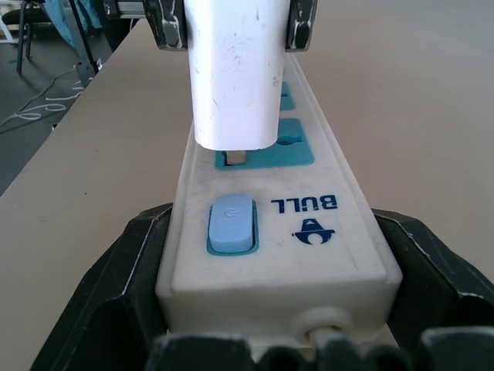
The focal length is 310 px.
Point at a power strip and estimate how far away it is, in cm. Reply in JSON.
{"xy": [321, 270], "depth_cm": 6.7}
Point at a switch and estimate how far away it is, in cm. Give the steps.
Position in the image: (230, 232)
Opposite edges: (209, 224), (253, 224)
Span in pixels = 253 − 209 = 44 px
Physical span ≈ 1.1 cm
Depth = focal length × physical span / span in pixels = 310 × 1.1 / 44 = 7.8 cm
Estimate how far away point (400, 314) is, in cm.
6.9
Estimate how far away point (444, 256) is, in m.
0.064
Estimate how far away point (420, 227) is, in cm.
7.3
